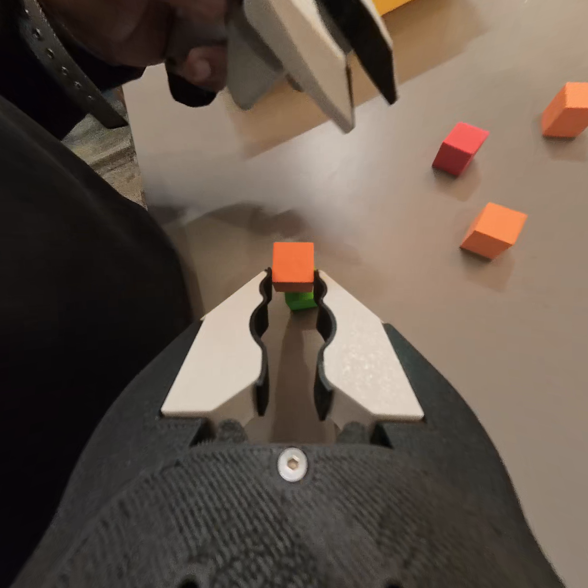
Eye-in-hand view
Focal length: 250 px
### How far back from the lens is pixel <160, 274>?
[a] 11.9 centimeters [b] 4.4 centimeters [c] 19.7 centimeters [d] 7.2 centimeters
[c] 19.7 centimeters

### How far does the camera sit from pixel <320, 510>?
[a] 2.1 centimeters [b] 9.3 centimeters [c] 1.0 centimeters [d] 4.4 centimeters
[d] 4.4 centimeters

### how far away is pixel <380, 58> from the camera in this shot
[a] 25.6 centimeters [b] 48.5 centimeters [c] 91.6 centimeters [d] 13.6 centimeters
[d] 13.6 centimeters

